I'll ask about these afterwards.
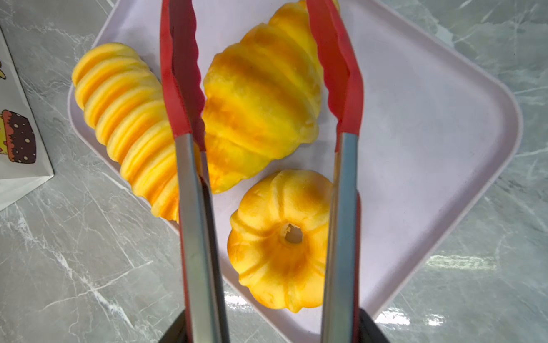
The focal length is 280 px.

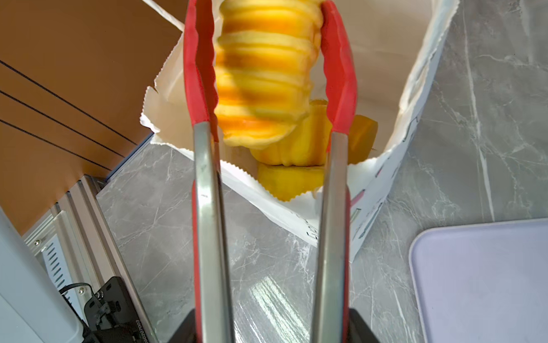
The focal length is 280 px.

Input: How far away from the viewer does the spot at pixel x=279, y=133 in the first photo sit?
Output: I'd estimate 17.0 centimetres.
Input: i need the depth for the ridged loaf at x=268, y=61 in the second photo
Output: Approximately 12.2 centimetres.
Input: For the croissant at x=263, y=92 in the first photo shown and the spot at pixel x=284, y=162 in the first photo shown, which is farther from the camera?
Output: That's the spot at pixel x=284, y=162 in the first photo shown.
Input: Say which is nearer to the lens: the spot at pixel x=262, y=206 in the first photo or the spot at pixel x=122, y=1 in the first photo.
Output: The spot at pixel x=262, y=206 in the first photo is nearer.
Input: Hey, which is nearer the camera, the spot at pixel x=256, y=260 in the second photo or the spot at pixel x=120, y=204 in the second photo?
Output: The nearer one is the spot at pixel x=256, y=260 in the second photo.
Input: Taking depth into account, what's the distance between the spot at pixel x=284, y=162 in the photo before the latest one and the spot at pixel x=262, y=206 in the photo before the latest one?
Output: Close to 5.2 centimetres.
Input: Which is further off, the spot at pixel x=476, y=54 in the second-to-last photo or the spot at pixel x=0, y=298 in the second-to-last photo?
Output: the spot at pixel x=0, y=298 in the second-to-last photo
